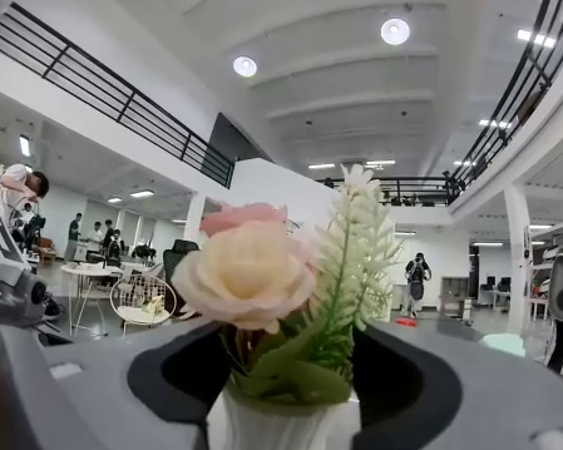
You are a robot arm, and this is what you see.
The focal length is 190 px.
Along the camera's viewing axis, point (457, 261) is 14 feet out.
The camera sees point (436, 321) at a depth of 11 feet.
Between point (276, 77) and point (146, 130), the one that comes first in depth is point (146, 130).
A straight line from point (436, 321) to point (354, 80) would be 23 feet long.
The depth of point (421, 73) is 12 feet.
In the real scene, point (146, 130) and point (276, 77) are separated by 13 feet, point to point.
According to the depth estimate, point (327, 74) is 15 feet from the camera.
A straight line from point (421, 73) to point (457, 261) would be 18 feet long.
